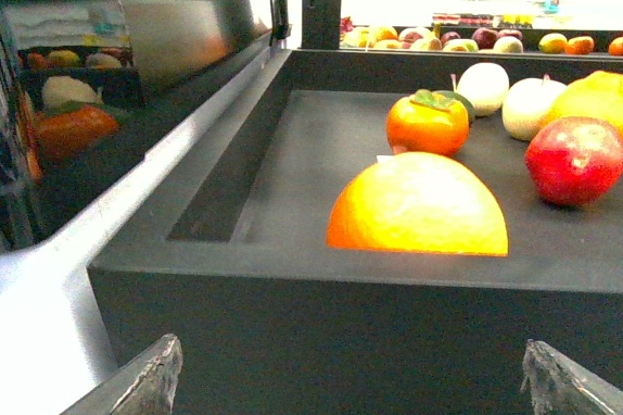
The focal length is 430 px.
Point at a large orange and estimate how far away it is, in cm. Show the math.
Location: (417, 205)
Edges: (337, 198), (500, 206)
Size in the image = √((500 - 337)² + (206 - 198)²) = 163 px
Real size ≈ 8.0 cm
Distance = focal length × real size / size in the image = 430 × 8.0 / 163 = 21.1 cm
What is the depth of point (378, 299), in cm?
16.3
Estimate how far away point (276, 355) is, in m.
0.176
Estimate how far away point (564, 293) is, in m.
0.159
